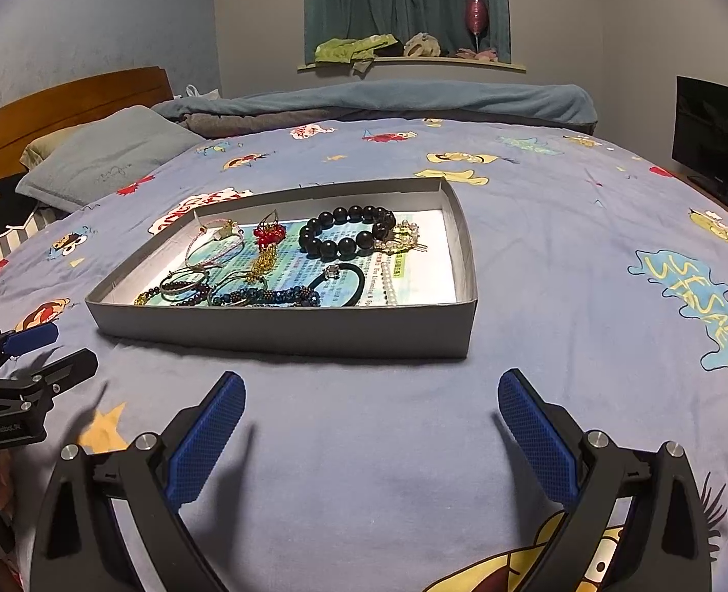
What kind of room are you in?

A bedroom.

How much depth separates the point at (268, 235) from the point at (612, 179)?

Approximately 96 millimetres

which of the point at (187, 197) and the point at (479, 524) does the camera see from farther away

The point at (187, 197)

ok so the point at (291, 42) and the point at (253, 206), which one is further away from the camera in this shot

The point at (291, 42)

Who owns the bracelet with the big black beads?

I can't tell from the image who owns the bracelet with the big black beads.

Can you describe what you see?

A shallow grey box holding beaded bracelets and other jewellery sits on a bed with a bluish-purple cartoon-print sheet, with a pillow and a curtained window behind it and gripper jaws with blue pads in front.

